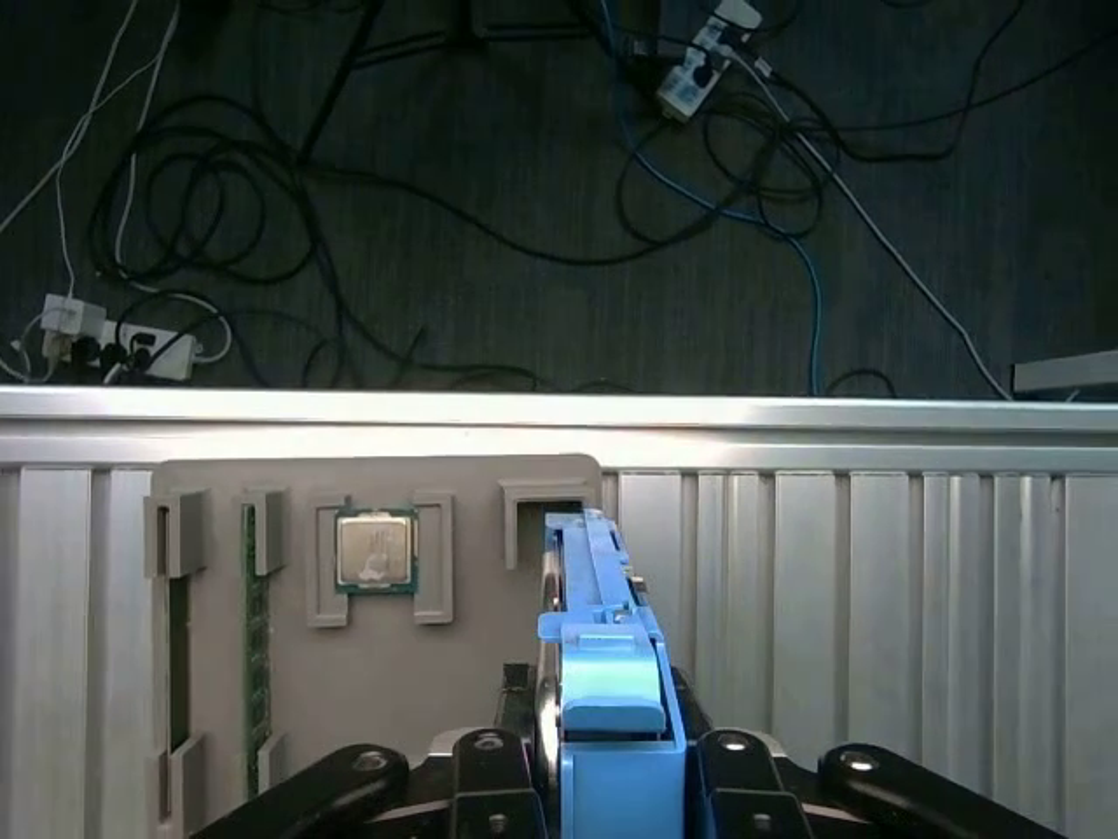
[request] Relative to the camera, what is the 3D location of the CPU chip? Give three values in centimetres along the axes x right, y up, z forward.
[reply] (-8.2, -5.1, 30.9)
